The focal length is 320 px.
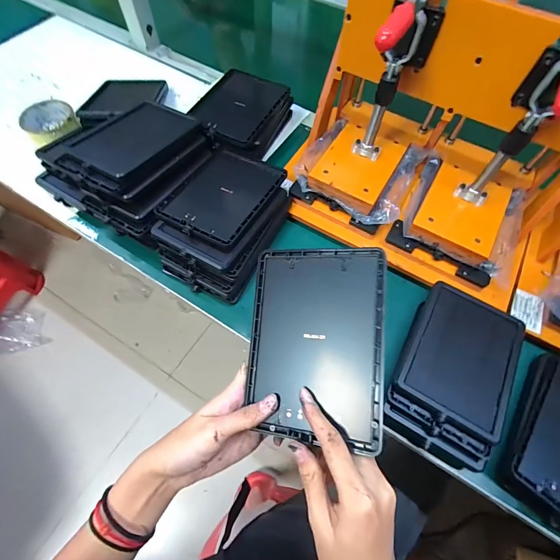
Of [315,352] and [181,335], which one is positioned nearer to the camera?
[315,352]

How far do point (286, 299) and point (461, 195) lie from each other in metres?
0.320

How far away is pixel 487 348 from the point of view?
1.250 feet

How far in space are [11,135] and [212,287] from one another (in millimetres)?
739

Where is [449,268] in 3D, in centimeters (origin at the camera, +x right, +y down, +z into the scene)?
(22.9, -1.6, 42.8)

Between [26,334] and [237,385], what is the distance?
1225mm

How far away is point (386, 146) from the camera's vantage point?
0.479 meters

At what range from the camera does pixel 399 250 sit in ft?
1.456

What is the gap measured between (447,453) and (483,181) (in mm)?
334

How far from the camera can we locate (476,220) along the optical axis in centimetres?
43.0

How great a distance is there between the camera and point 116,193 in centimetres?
39.8

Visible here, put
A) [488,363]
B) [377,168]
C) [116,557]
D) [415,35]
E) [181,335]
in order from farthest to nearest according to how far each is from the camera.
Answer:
[181,335] > [377,168] > [488,363] > [415,35] > [116,557]

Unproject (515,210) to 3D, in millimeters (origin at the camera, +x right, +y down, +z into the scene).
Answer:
(345, -102, 462)

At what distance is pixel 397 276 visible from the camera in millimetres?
450

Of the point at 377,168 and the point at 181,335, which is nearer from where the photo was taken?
the point at 377,168

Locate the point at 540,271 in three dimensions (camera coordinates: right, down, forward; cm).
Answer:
(36.8, -1.1, 44.6)

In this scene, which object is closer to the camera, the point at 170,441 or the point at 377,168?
the point at 170,441

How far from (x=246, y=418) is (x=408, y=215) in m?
0.348

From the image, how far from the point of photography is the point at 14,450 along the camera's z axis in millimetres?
1095

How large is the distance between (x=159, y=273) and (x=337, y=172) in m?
0.294

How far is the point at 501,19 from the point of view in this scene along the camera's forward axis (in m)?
0.314

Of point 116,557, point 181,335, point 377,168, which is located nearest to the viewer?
point 116,557

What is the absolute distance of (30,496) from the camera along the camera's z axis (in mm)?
1093
